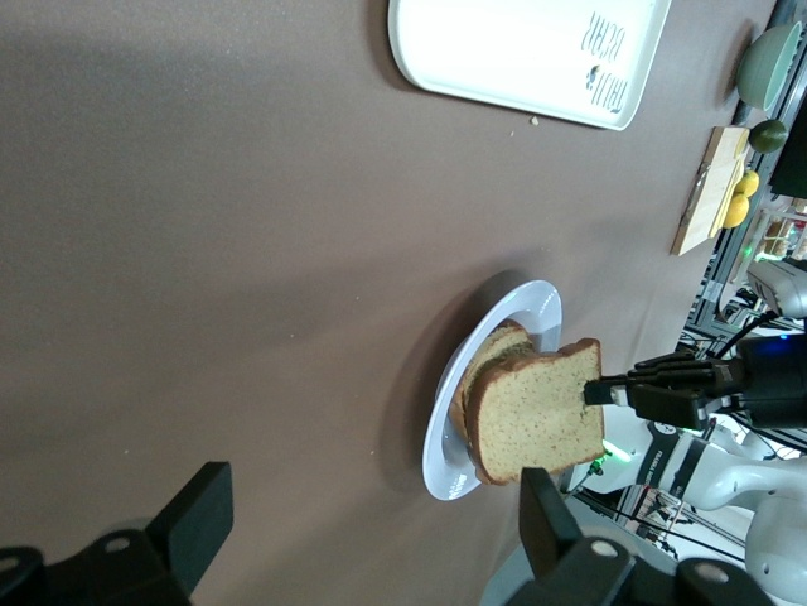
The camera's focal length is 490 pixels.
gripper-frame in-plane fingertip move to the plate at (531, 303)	12.1 cm right, 4.2 cm up
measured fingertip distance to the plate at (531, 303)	30.6 cm
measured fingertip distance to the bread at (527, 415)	32.5 cm
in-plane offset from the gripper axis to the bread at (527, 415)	12.3 cm right, 6.5 cm down
